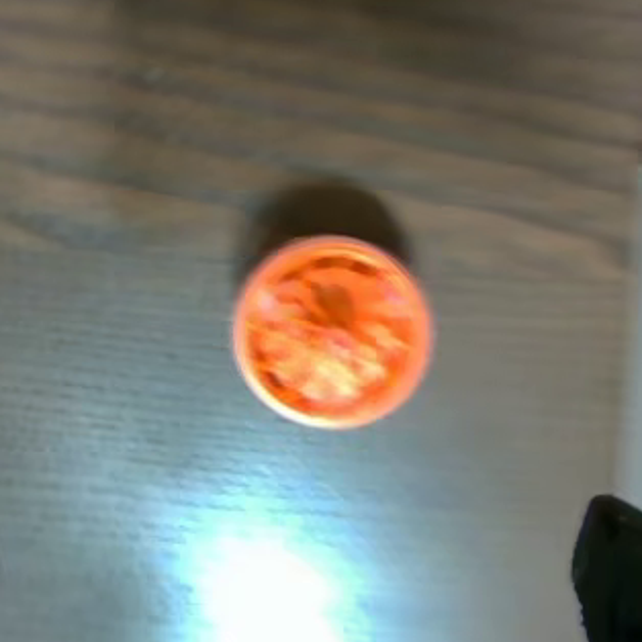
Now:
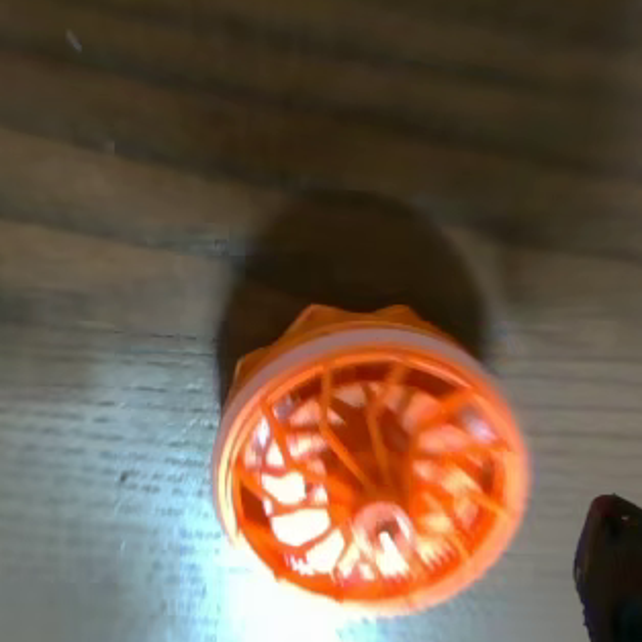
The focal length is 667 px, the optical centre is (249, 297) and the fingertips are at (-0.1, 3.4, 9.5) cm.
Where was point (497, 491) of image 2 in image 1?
[410, 339]
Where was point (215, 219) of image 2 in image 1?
[235, 184]
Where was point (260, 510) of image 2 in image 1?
[262, 355]
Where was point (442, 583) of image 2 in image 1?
[377, 401]
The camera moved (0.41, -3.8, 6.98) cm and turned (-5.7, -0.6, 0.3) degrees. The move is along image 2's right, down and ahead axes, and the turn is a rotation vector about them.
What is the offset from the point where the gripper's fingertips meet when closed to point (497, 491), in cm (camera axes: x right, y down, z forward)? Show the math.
In image 1: (410, 339)
Lens distortion: small
Corrected for the turn = (410, 339) rotated by (5.7, 0.6, -0.3) degrees = (417, 272)
Parallax in y = 272 - 491 = -219 px
Pixels from centre = 272 - 297 = -25 px
Depth = (focal length * move down - pixels from centre * move ahead) / parallax = (667 * (-3.8) - (-25) * 6.98) / (-219) = (-2534.6 - (-174.5)) / (-219) = -2360.1 / (-219) = 10.8 cm
Right of the camera = (x - centre x) * depth / focal length = (497 - 249) * 10.8 / 667 = 4.0 cm
Down from the camera = (y - centre y) * depth / focal length = (491 - 297) * 10.8 / 667 = 3.1 cm
From the fingertips = (right, down, depth) - fingertips = (4.0, 3.1, 10.8) - (-0.1, 3.4, 9.5) = (4.1, -0.3, 1.3) cm
Would the fingertips close on that exact spot? maybe
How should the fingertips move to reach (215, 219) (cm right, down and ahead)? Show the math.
In image 1: (235, 184)
Lens distortion: small
Corrected for the turn = (235, 184) rotated by (5.7, 0.6, -0.3) degrees = (241, 114)
Parallax in y = 114 - 219 = -105 px
Pixels from centre = 114 - 297 = -183 px
Depth = (focal length * move down - pixels from centre * move ahead) / parallax = (667 * (-3.8) - (-183) * 6.98) / (-105) = (-2534.6 - (-1277.34)) / (-105) = -1257.26 / (-105) = 12.0 cm
Right of the camera = (x - centre x) * depth / focal length = (215 - 249) * 12.0 / 667 = -0.6 cm
Down from the camera = (y - centre y) * depth / focal length = (219 - 297) * 12.0 / 667 = -1.4 cm
From the fingertips = (right, down, depth) - fingertips = (-0.6, -1.4, 12.0) - (-0.1, 3.4, 9.5) = (-0.5, -4.8, 2.5) cm
Would the fingertips close on that exact spot? no
